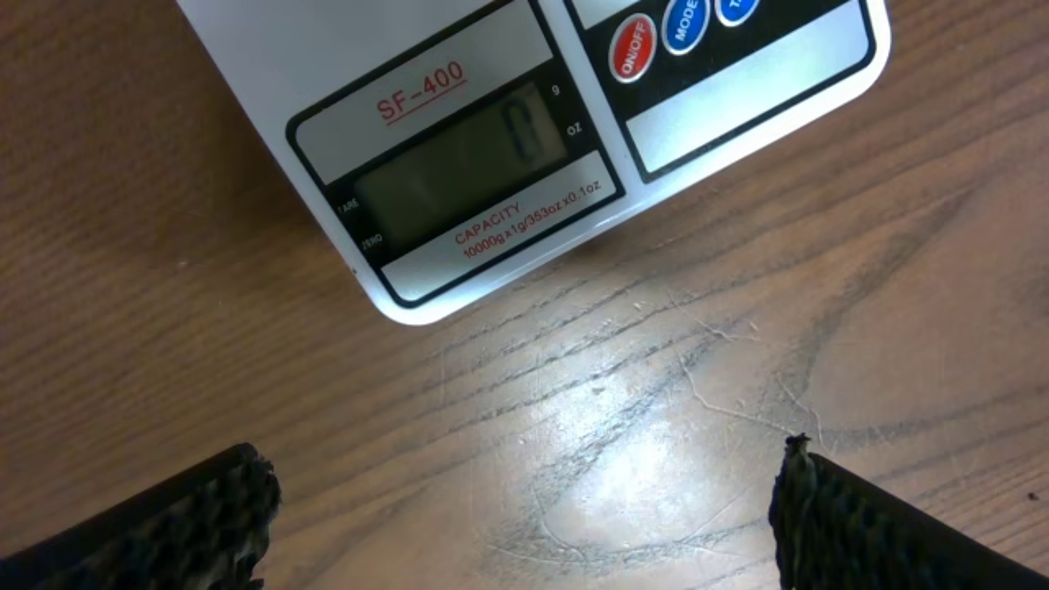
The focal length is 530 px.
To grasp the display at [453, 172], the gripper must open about 2 cm.
